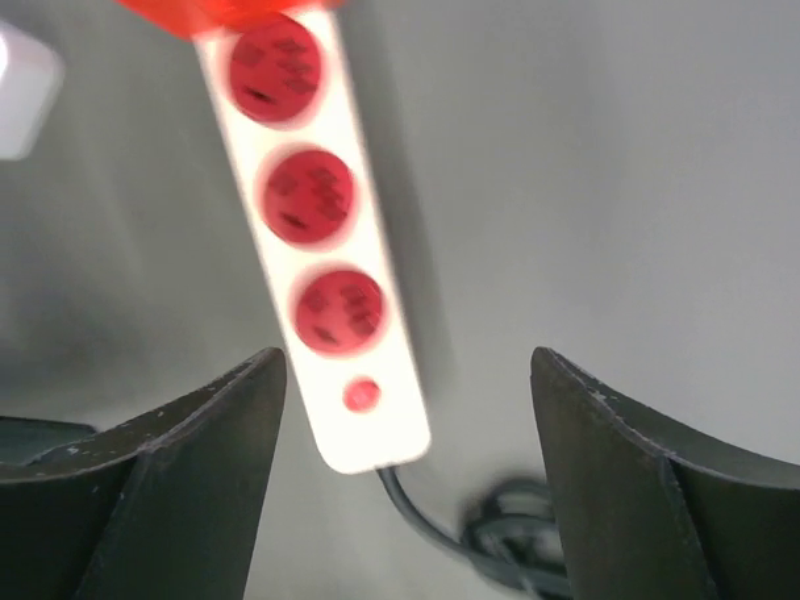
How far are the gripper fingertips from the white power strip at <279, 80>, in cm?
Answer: Around 10.4 cm, I'd say.
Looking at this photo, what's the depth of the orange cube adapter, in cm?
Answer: Close to 14.7 cm.
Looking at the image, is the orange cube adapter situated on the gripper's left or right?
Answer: Left, no doubt.
